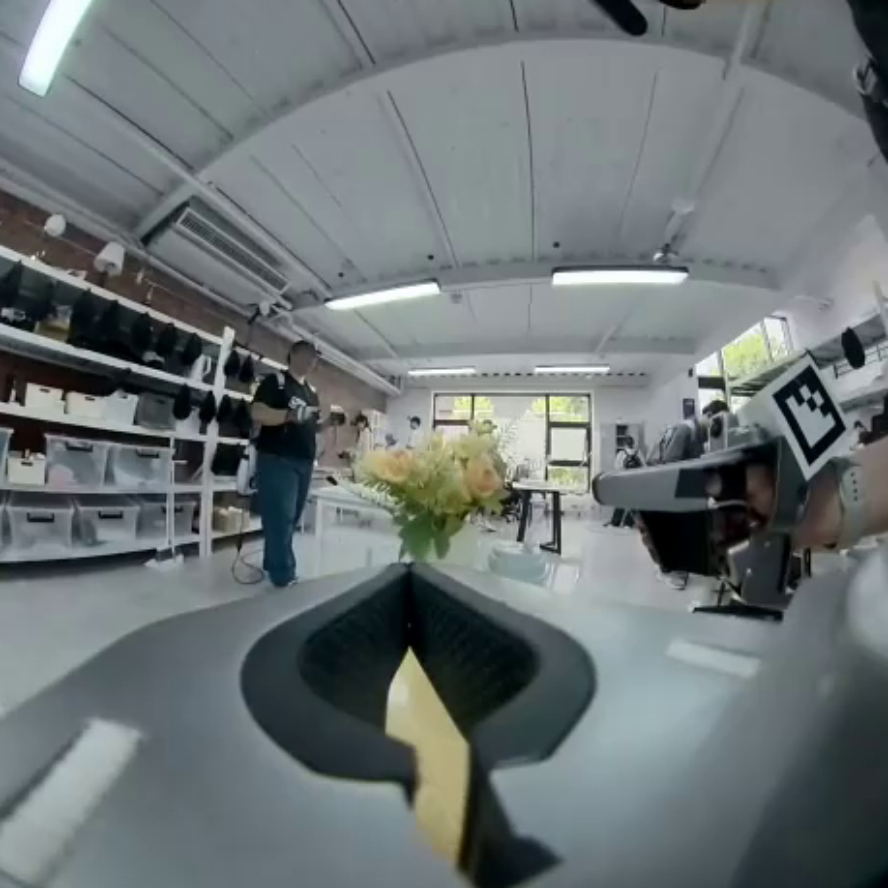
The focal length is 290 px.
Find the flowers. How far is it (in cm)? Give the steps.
Position in the image: (430, 482)
Endpoints: (390, 509), (506, 474)
Size in the image = √((506 − 390)² + (509 − 474)²) = 121 px
True size ≈ 12.8 cm
Distance from the camera = focal length × true size / size in the image = 290 × 12.8 / 121 = 30.7 cm
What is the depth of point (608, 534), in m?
3.763
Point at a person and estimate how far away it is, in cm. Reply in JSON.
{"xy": [281, 453], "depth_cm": 191.3}
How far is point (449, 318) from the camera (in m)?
3.919
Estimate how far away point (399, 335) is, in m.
4.641
